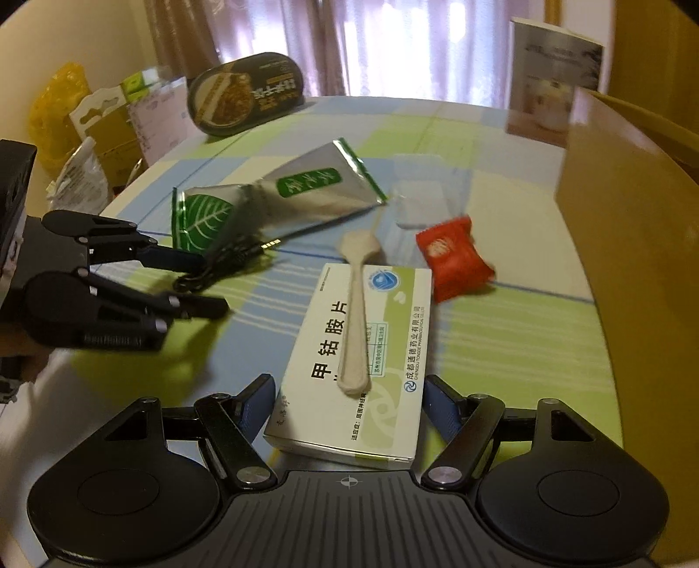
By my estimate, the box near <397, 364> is 0.14 meters from the camera.
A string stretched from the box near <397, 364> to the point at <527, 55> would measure 0.44 meters.
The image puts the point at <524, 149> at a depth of 0.35 meters.
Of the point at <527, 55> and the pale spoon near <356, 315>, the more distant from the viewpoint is the point at <527, 55>.
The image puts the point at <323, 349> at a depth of 0.15 meters.
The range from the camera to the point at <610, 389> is 0.15 meters.
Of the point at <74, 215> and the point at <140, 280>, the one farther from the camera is the point at <140, 280>.
